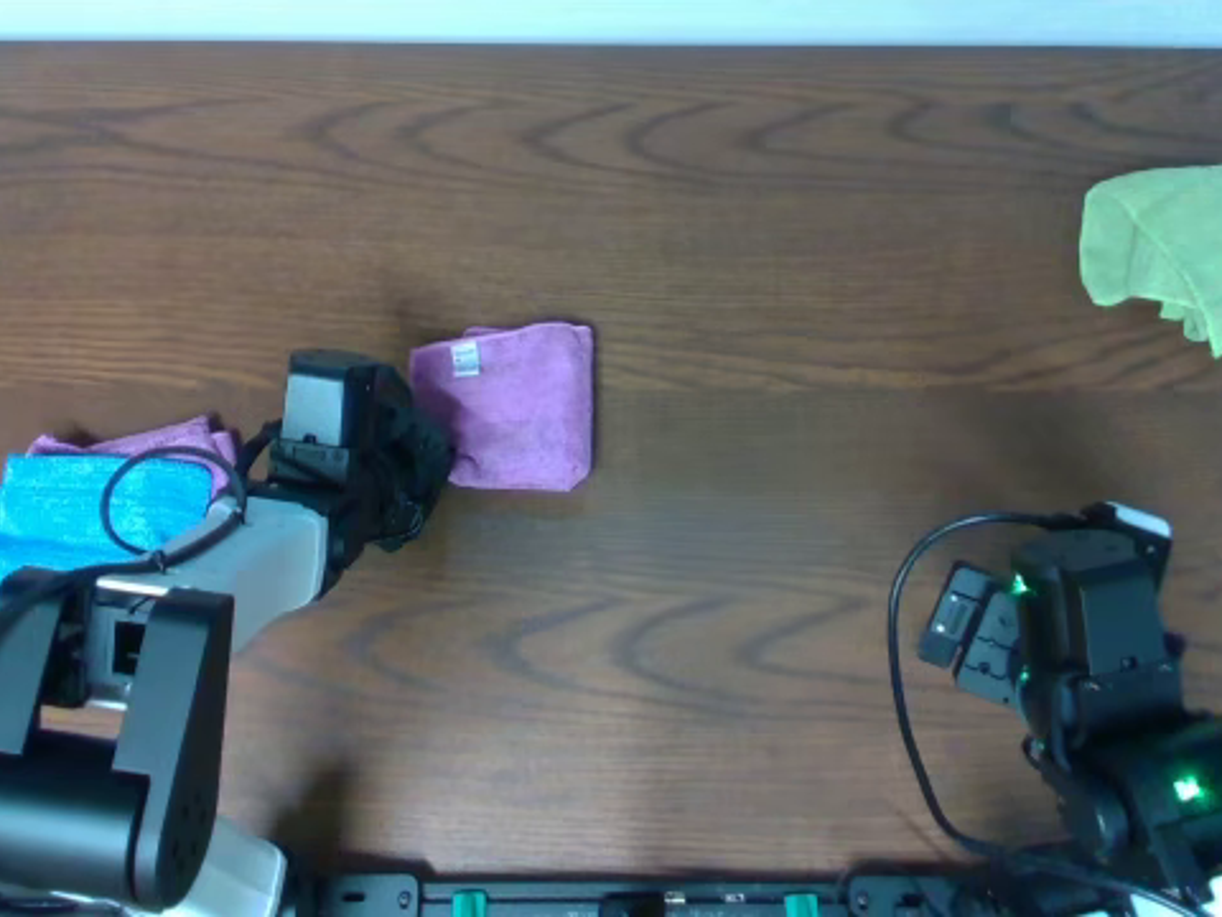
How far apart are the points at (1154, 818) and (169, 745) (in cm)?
40.5
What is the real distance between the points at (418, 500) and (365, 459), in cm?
6.6
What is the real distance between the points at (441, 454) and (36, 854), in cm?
43.1
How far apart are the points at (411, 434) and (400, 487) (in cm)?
4.4
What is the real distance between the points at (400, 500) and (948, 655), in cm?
38.2
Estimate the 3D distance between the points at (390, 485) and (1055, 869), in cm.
48.8
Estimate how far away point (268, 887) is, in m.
0.664
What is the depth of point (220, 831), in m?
0.590
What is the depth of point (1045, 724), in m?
0.581
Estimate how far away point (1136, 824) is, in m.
0.496
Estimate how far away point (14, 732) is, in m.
0.454
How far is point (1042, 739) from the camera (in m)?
0.580
